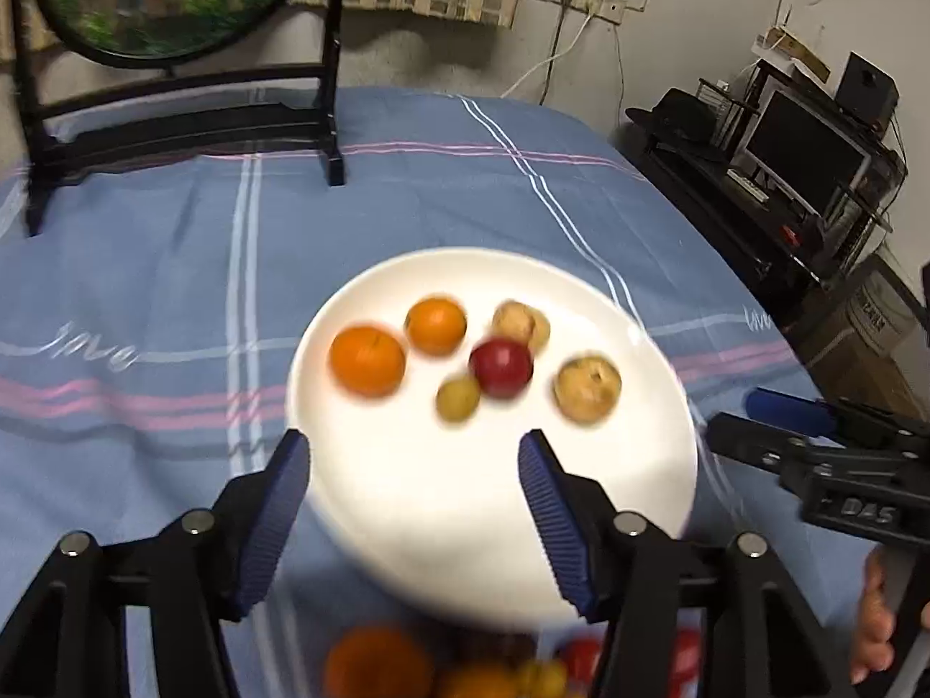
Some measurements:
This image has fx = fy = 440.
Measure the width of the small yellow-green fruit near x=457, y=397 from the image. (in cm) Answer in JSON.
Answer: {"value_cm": 2.6}
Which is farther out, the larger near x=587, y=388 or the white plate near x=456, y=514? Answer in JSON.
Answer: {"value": "larger"}
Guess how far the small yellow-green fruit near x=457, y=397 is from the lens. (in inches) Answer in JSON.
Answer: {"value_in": 9.7}
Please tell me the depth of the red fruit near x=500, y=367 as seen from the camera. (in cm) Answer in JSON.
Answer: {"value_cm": 25.3}
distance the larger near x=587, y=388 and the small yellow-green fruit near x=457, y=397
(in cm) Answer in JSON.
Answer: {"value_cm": 8.2}
